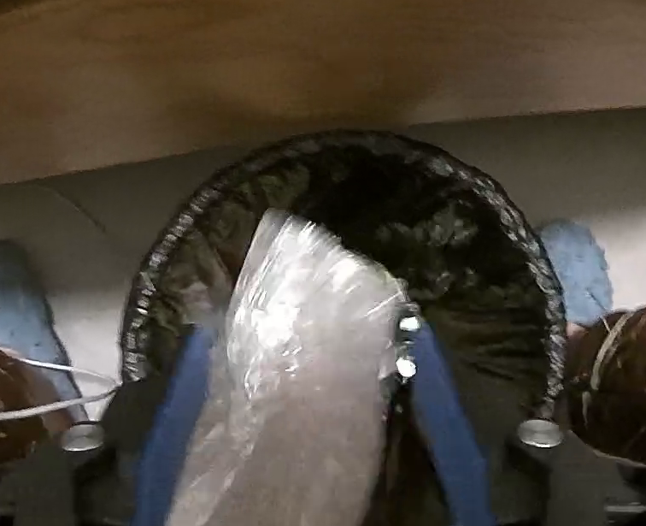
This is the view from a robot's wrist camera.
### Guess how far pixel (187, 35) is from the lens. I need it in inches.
8 in

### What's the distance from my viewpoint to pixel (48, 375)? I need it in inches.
19 in

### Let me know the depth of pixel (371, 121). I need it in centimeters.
33 cm

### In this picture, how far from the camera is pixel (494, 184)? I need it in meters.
0.34 m

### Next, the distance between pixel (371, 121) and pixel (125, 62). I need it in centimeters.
17 cm

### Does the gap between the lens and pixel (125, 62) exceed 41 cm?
no

